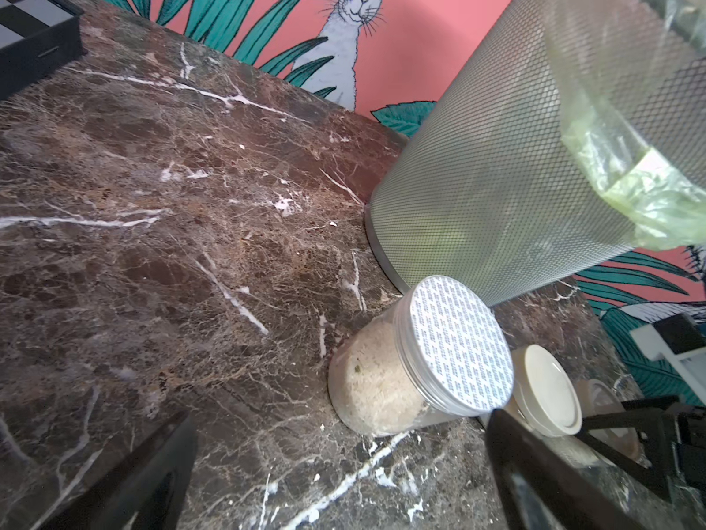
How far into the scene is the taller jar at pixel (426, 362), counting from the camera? 6.6 inches
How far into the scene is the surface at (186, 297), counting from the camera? 8.9 inches
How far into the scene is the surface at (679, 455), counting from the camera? 10.7 inches
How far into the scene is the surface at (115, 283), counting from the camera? 8.1 inches
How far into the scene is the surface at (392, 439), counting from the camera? 10.6 inches
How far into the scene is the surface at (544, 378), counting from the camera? 12.0 inches
